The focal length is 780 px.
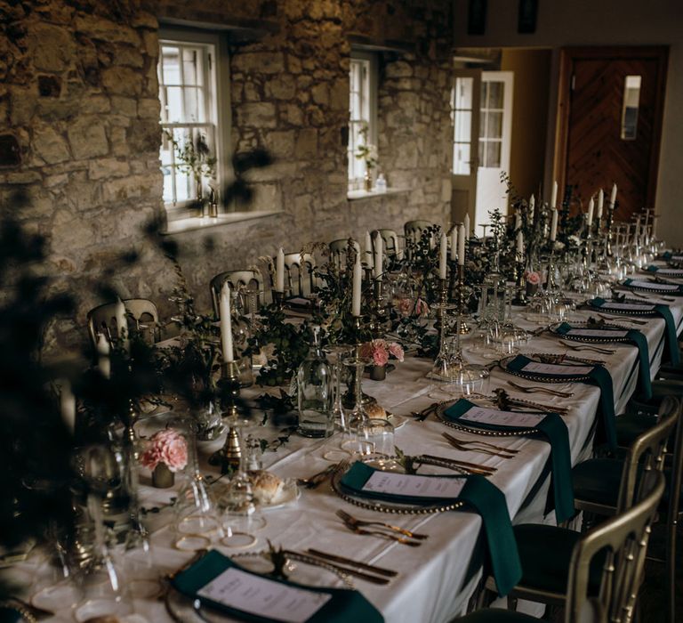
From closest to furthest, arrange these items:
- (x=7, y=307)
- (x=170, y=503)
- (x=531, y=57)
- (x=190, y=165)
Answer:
(x=7, y=307) → (x=170, y=503) → (x=190, y=165) → (x=531, y=57)

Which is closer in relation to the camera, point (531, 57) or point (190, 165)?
point (190, 165)

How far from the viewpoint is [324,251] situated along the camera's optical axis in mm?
3061

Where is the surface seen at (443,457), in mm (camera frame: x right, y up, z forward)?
(262, -374, 2006)

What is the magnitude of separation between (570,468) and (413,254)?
1636mm

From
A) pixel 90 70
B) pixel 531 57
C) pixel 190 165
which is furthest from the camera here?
pixel 531 57

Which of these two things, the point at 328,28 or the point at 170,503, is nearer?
the point at 170,503

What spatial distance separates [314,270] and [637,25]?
593 centimetres

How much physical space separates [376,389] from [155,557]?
1.19m

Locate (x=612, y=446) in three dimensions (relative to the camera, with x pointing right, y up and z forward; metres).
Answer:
(0.91, -0.45, 2.63)

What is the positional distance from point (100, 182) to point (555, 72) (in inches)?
216

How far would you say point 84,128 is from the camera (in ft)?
14.1

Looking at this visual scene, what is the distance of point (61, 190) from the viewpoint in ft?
13.7

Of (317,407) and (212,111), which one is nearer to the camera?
(317,407)

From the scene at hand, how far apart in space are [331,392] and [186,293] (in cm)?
51

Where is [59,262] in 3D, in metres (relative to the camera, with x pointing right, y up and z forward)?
(-1.43, 0.25, 3.95)

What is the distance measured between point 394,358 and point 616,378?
789 mm

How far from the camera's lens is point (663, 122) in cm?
779

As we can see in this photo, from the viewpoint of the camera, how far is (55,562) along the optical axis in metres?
1.17

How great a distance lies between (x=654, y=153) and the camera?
7.90 metres

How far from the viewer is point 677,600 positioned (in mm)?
2816

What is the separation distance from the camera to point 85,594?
129 centimetres

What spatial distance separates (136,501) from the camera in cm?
146
